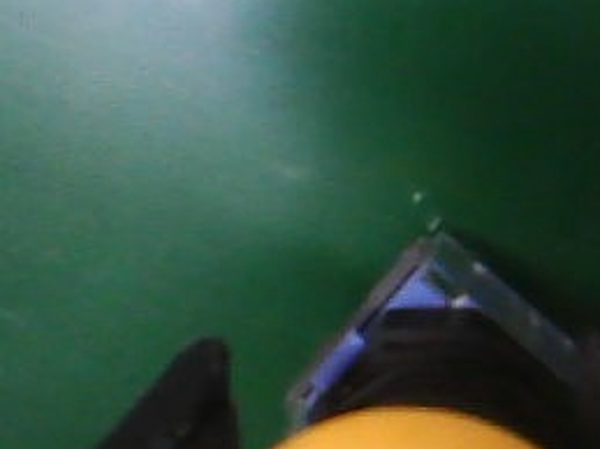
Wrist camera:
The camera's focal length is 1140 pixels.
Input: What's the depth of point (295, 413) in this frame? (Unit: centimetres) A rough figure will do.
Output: 17 cm
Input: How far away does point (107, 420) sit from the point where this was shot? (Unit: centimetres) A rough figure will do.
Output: 18 cm
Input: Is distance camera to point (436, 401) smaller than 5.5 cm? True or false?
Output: false
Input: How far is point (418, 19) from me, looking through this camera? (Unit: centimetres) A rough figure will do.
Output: 16 cm
